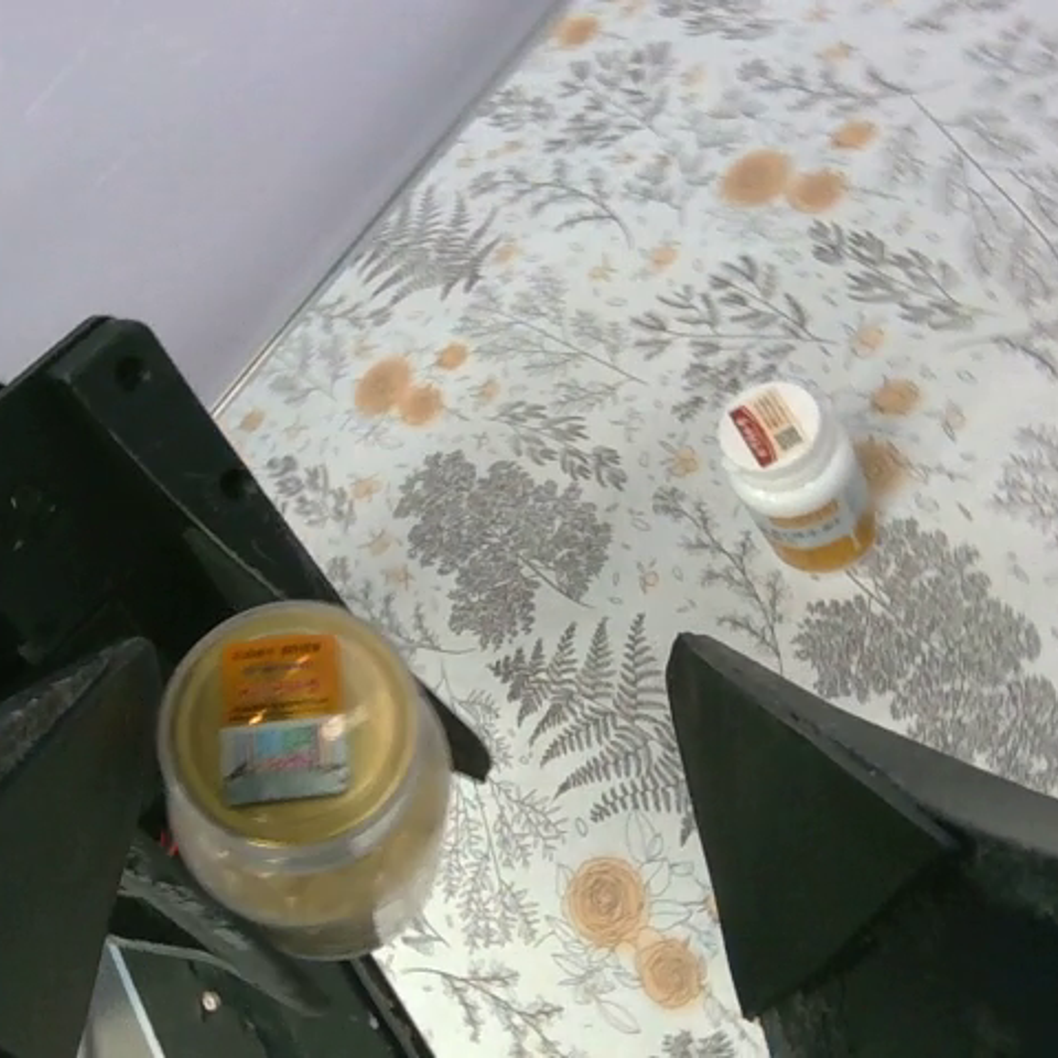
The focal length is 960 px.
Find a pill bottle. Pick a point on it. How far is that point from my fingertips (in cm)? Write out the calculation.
Where the fingertips would meet: pixel (411, 657), depth ≈ 14.9 cm
Pill bottle: pixel (787, 450), depth ≈ 36.4 cm
Ahead = object depth - fingertip depth = 36.4 - 14.9 = 21.5 cm
Right of the fingertips ≈ 14.3 cm
Down from the fingertips ≈ -5.2 cm
Total distance = √(ahead² + right² + down²) = √(21.5² + 14.3² + (-5.2)²) = 26.3 cm
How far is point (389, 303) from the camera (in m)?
0.687
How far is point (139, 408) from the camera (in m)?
0.200
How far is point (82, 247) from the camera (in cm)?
70.3
